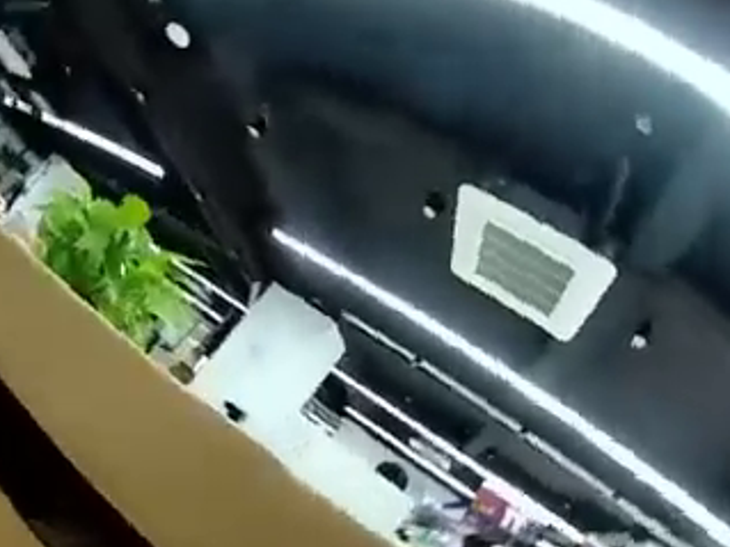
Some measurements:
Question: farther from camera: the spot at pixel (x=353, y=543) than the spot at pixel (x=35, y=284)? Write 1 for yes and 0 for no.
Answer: 0

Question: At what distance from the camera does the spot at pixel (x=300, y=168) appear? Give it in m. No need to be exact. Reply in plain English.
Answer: Around 3.5 m.

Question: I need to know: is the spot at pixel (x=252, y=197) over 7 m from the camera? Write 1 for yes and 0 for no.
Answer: 0

